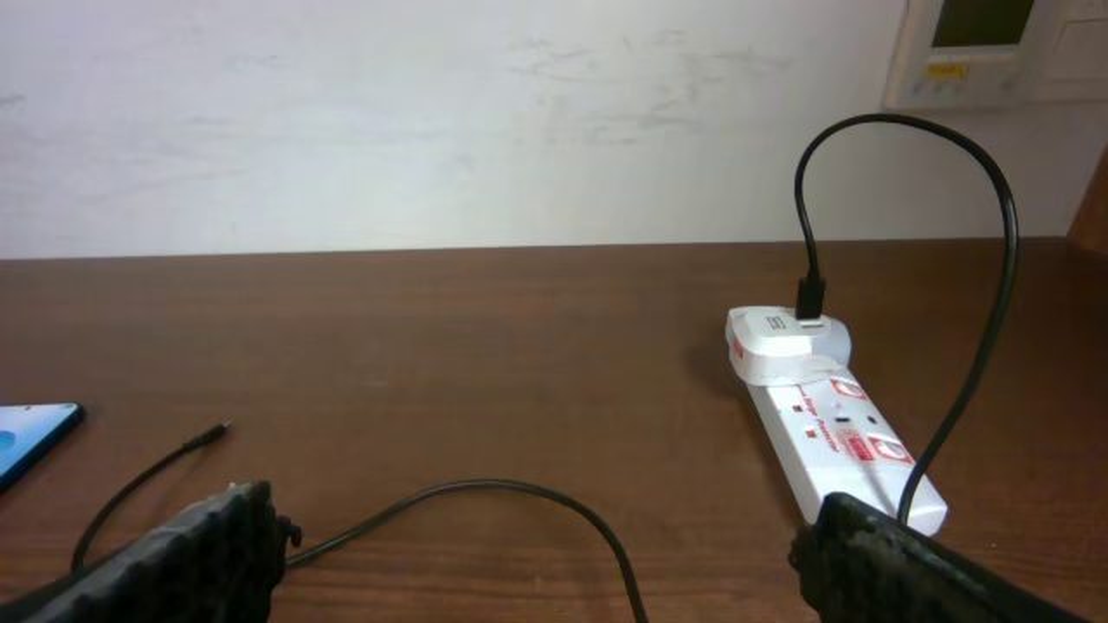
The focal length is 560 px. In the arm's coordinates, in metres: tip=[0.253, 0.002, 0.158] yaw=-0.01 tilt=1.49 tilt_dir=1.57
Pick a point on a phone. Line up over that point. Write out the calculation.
Phone: at (37, 424)
Going straight down, the gripper lands: below the picture
Gap right in the picture ≈ -0.351 m
Gap up in the picture ≈ 0.216 m
Picture right, in the arm's axes = (cos(yaw), sin(yaw)) = (cos(-0.01), sin(-0.01)) = (1.000, -0.010)
Picture up, in the arm's axes = (-sin(yaw), cos(yaw)) = (0.010, 1.000)
Move = gap right × picture right + gap up × picture up = -0.351 × (1.000, -0.010) + 0.216 × (0.010, 1.000) = (-0.349, 0.220) m
Goal = tip + move = (0.253, 0.002) + (-0.349, 0.220) = (-0.096, 0.222) m
Length of the move = √((-0.349)² + 0.220²) = 0.413 m
Already lined up (within 0.02 m)? 0.413 ≥ 0.02, so no
